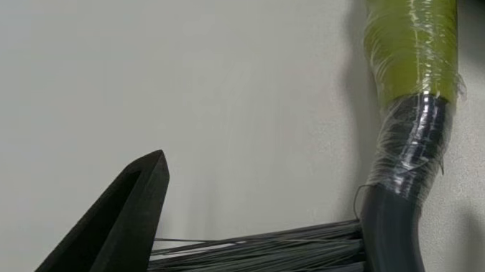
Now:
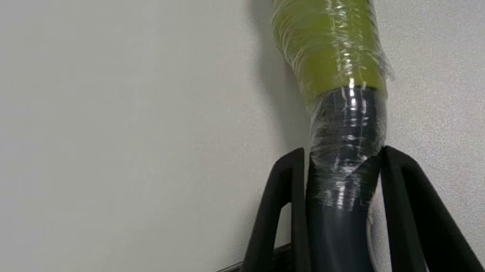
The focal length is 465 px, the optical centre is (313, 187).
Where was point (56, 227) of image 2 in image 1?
hidden
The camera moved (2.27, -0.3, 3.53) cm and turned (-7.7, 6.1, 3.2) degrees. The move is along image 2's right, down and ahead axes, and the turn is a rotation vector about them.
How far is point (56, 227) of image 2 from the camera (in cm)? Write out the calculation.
Same point in image 1: hidden, so can't triangulate
Depth by eye ≈ 14.1 cm
